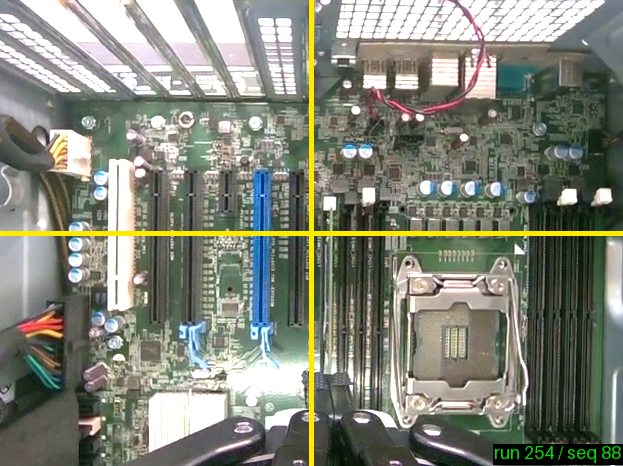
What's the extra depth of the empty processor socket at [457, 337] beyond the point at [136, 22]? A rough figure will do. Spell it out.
Nine centimetres.
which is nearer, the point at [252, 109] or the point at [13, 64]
The point at [13, 64].
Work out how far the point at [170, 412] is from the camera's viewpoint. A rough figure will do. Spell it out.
Twenty-three centimetres.
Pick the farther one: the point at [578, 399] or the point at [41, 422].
The point at [578, 399].
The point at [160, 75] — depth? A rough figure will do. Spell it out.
Twenty-one centimetres.
